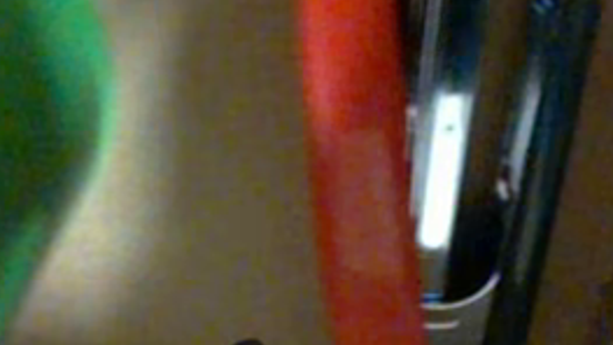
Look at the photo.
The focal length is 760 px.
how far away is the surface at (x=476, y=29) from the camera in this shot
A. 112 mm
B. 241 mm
A
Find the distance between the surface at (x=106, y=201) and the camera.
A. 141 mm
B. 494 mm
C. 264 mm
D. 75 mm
A
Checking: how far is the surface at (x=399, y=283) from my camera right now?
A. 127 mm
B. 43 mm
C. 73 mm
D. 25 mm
A
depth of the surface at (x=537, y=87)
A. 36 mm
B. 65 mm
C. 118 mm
C
